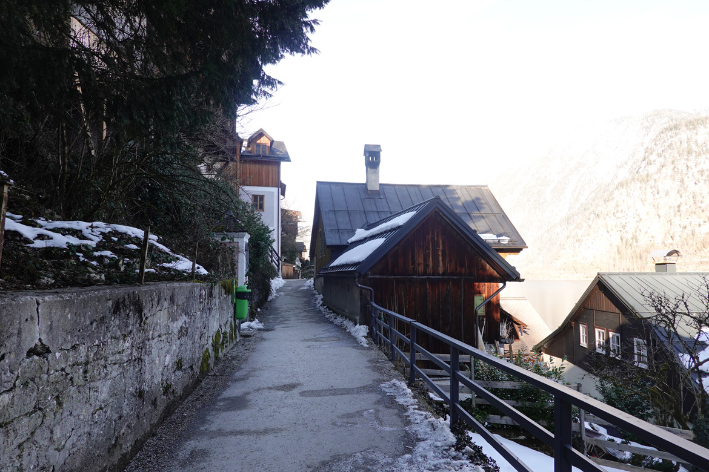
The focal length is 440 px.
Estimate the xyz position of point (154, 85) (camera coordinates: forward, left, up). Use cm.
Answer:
(479, 216, 163)

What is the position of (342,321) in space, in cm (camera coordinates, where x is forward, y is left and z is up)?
(1426, 40, -277)

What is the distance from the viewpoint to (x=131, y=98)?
4756 millimetres

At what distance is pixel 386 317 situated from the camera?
528 inches

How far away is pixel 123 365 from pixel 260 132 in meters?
30.3

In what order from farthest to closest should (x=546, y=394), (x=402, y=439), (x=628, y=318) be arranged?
(x=628, y=318) > (x=546, y=394) > (x=402, y=439)

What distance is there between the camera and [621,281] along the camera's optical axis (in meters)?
18.9

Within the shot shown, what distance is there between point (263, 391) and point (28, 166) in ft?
15.8

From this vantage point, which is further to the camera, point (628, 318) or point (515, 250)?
point (515, 250)

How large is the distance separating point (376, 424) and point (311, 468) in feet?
3.84

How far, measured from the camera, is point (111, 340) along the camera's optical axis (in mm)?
3566

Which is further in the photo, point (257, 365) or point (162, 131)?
point (257, 365)

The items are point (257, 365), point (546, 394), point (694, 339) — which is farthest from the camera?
point (694, 339)

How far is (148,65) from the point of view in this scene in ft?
17.1

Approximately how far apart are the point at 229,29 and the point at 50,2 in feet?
5.36

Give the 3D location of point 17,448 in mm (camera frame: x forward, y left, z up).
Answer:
(2437, 1851, -1167)

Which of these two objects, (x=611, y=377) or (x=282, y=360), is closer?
(x=282, y=360)

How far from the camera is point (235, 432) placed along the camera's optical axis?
15.5 feet

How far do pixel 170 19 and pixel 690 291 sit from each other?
2143 cm

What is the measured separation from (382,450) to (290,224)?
149ft

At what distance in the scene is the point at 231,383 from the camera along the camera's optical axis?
22.0 feet

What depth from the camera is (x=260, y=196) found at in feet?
105

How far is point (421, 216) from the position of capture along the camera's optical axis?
1310 cm
